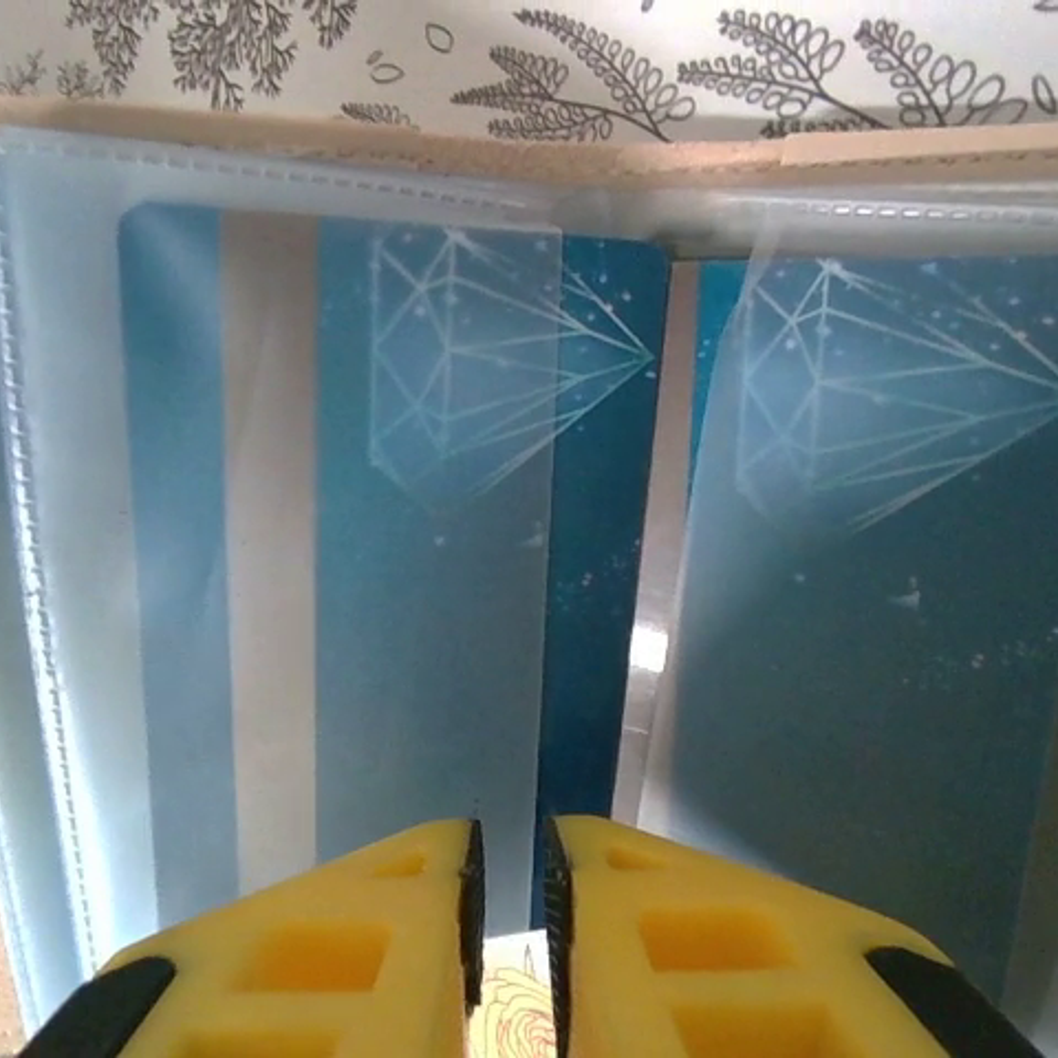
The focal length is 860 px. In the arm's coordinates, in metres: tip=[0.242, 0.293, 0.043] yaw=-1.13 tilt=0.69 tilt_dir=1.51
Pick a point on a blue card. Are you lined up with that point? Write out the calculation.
Blue card: at (907, 413)
Spot straight below the gripper: (588, 804)
Gap right in the image ≈ 0.035 m
Gap up in the image ≈ 0.048 m
Image right, in the arm's axes = (cos(yaw), sin(yaw)) = (cos(-1.13), sin(-1.13)) = (0.427, -0.904)
Image up, in the arm's axes = (-sin(yaw), cos(yaw)) = (0.904, 0.427)
Move = gap right × image right + gap up × image up = 0.035 × (0.427, -0.904) + 0.048 × (0.904, 0.427) = (0.058, -0.011) m
Goal = tip + move = (0.242, 0.293) + (0.058, -0.011) = (0.300, 0.282) m
Distance to move = √(0.058² + (-0.011)²) = 0.059 m
Lined up (within 0.02 m)? 0.059 ≥ 0.02, so no
